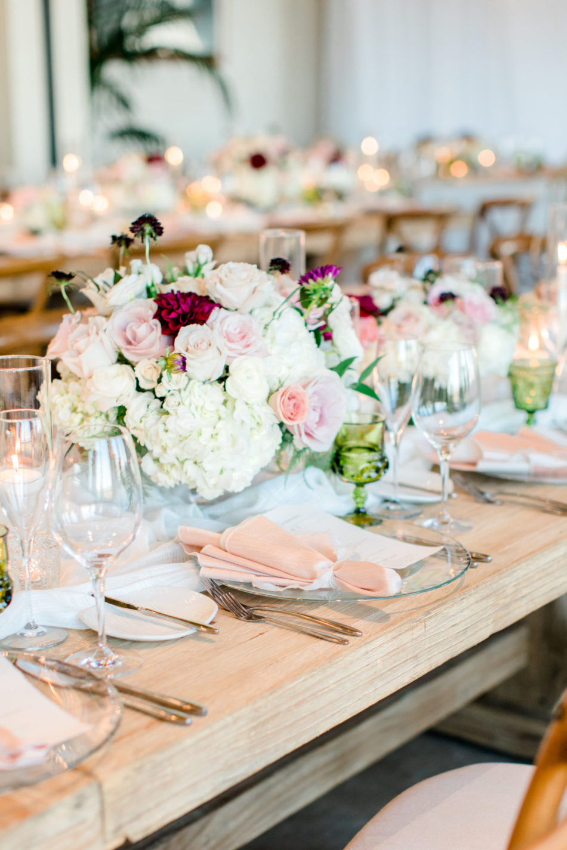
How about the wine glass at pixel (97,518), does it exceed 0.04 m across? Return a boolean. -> true
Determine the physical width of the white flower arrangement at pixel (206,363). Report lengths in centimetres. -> 35.4
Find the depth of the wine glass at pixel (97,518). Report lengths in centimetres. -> 130.0
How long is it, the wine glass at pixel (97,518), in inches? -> 8.8
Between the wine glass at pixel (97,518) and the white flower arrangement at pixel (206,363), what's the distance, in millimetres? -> 307
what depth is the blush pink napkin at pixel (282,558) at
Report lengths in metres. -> 1.485
